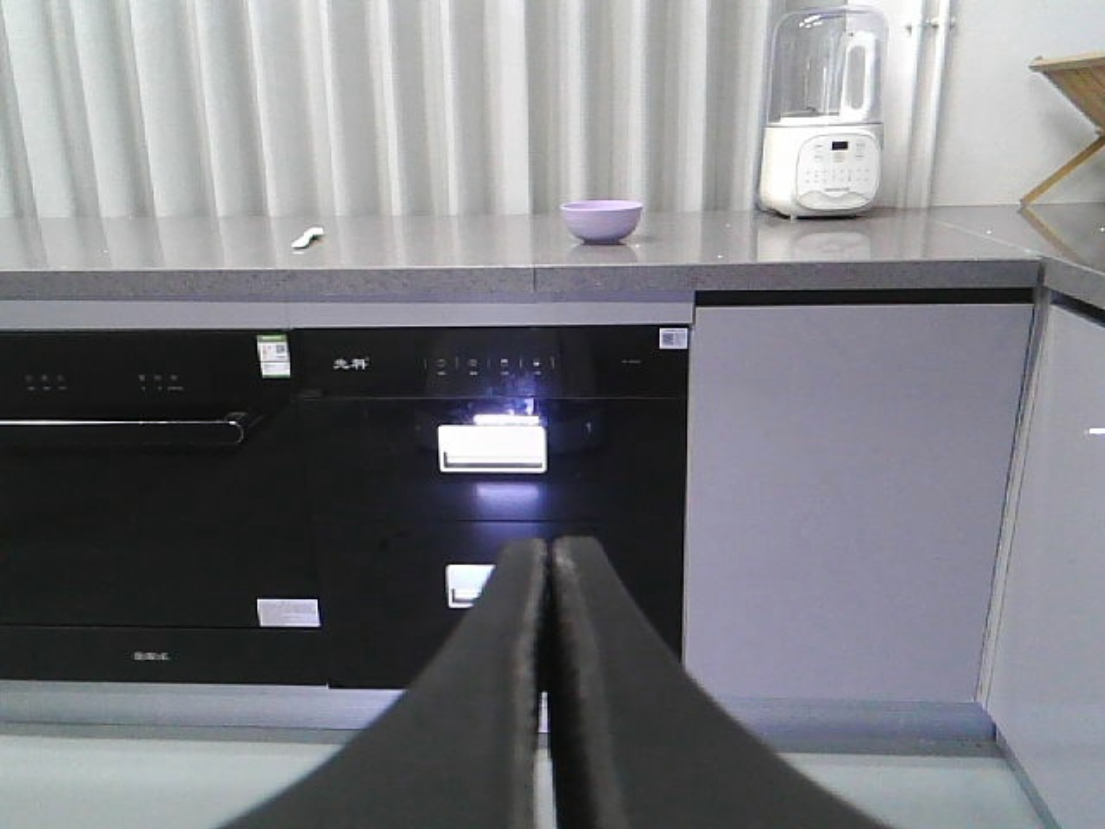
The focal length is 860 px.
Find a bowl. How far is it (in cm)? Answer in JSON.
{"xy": [599, 220], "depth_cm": 133.0}
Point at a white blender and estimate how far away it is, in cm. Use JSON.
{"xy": [822, 133], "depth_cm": 152.2}
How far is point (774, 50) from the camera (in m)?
1.676
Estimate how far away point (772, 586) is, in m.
1.346
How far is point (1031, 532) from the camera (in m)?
1.207
